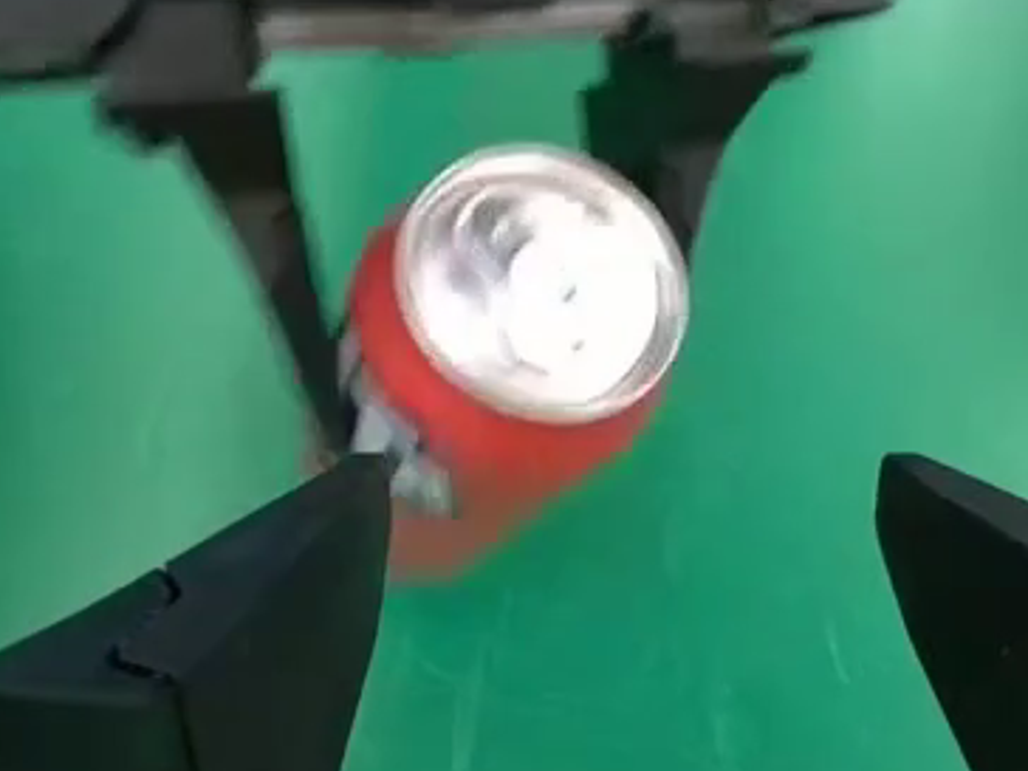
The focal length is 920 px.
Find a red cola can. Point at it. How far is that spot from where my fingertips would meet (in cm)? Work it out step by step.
Where the fingertips would meet: pixel (635, 498), depth ≈ 11.0 cm
Red cola can: pixel (521, 275), depth ≈ 15.9 cm
Ahead = object depth - fingertip depth = 15.9 - 11.0 = 4.9 cm
Right of the fingertips ≈ -1.5 cm
Down from the fingertips ≈ -3.0 cm
Straight-line distance = sqrt(ahead^2 + right^2 + down^2) = sqrt(4.9^2 + (-1.5)^2 + (-3.0)^2) = 5.9 cm
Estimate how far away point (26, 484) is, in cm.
27.8
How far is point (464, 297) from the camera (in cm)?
15.6
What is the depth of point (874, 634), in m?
0.32
